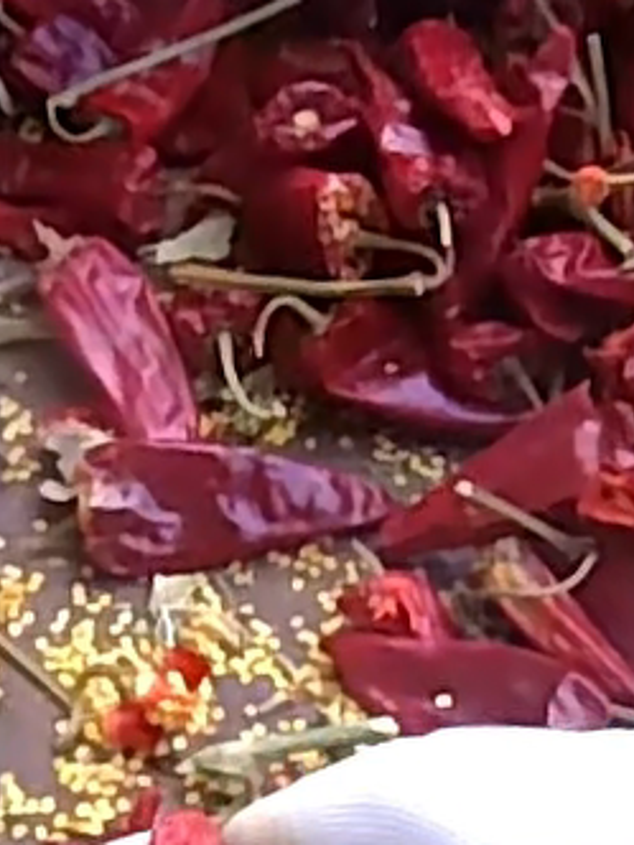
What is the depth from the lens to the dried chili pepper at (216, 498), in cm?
44.1
